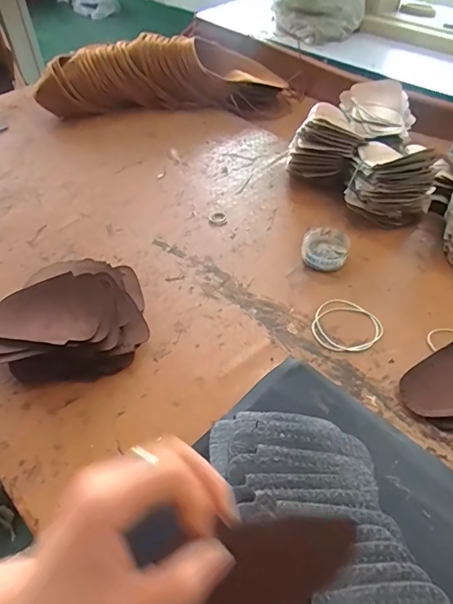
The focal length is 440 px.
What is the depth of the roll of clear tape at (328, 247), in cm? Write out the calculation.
Edge pixels: (301, 249), (349, 249)
Real size ≈ 6.9 cm
Size in the image = 349 - 301 = 48 px
Depth = focal length × real size / size in the image = 440 × 6.9 / 48 = 63.2 cm
